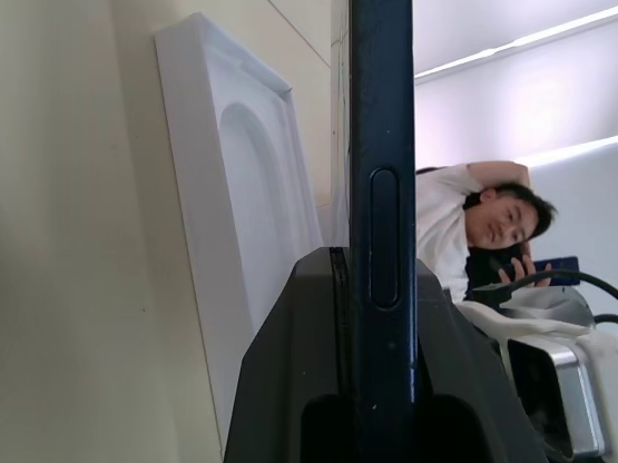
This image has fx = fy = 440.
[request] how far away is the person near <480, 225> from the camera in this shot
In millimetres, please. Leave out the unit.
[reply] 1117
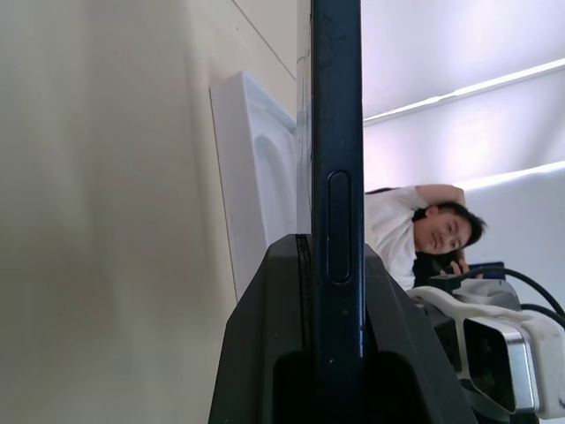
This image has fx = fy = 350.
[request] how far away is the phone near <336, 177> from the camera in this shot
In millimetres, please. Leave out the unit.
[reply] 61
